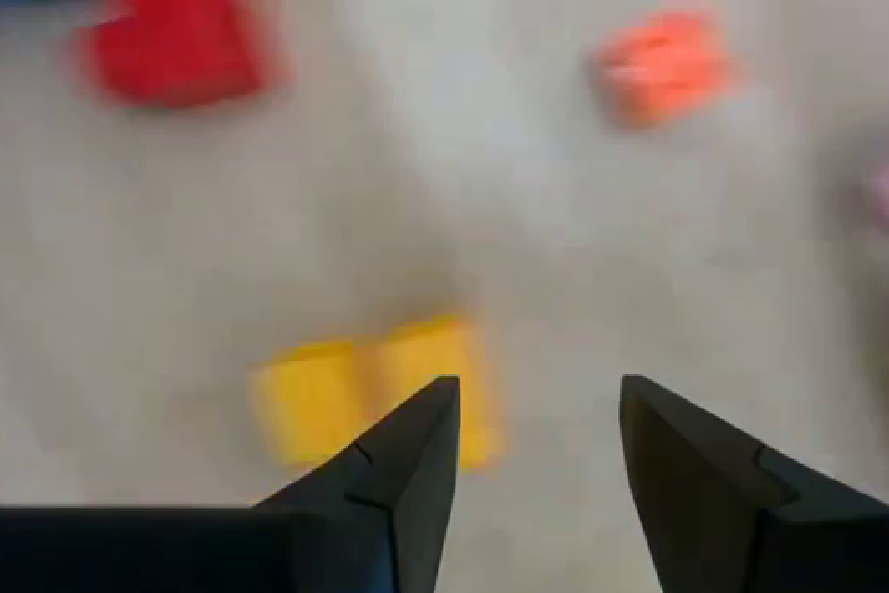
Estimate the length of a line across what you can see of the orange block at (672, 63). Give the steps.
Real span ≈ 3.9 cm
Opposite edges: (612, 91), (719, 42)
Span in pixels = √((719 - 612)² + (91 - 42)²) = 118 px
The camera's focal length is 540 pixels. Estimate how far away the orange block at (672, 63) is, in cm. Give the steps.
Depth = focal length · real span / span in pixels = 540 · 3.9 / 118 = 17.8 cm
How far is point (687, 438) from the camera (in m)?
0.077
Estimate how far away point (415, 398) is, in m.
0.093
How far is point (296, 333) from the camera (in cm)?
22.0
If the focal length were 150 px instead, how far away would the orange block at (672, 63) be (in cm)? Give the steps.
Depth = focal length · real span / span in pixels = 150 · 3.9 / 118 = 5.0 cm
